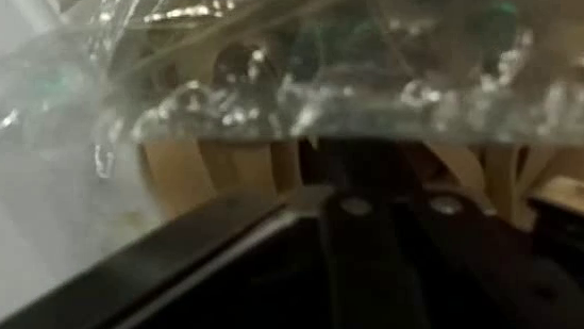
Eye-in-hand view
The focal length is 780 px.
quick q: the surface at 69,300 farther from cam than the surface at 63,213? (yes/no)
No.
quick q: the surface at 298,211 farther from cam than the surface at 548,310? (yes/no)
Yes.
What is the distance between the camera and the surface at 390,264?
10.5 centimeters.
I want to know how far the surface at 13,328 is from the camera.
9.2 centimeters.
Estimate, in the real 3D scene, the distance from the surface at 390,264 to the surface at 298,211.
2.2 centimeters.
depth from camera for the surface at 86,285
10.2 centimeters.
What distance is there between the surface at 69,300 and the surface at 13,328?
0.8 centimeters.
Say how far the surface at 63,213 is from the surface at 548,310.
13.4 centimeters.
